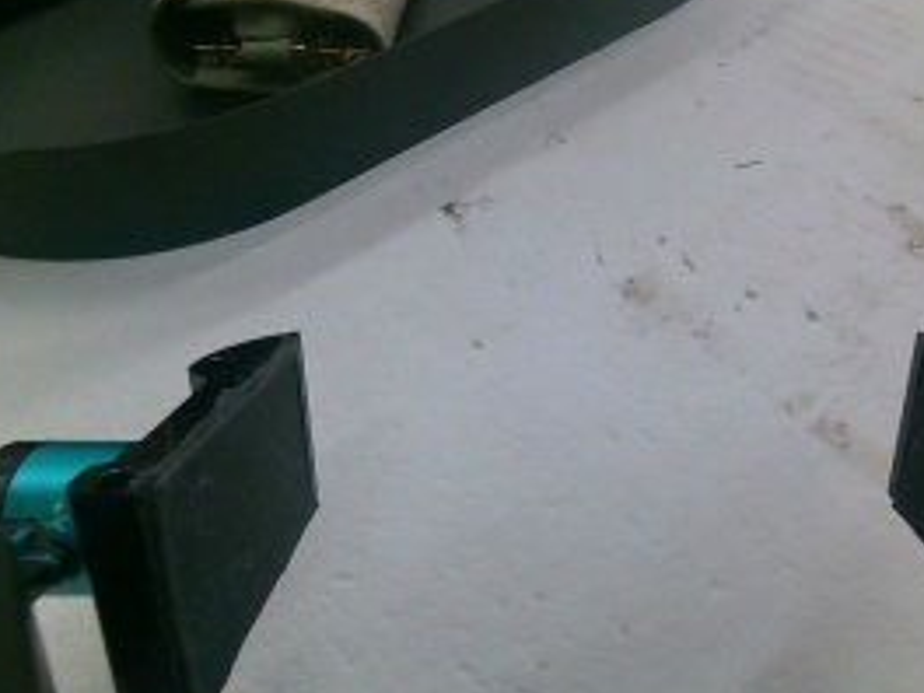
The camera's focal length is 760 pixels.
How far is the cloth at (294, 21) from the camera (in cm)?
19.9
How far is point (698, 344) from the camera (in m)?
0.162
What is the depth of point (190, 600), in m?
0.070
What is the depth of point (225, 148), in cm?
16.2
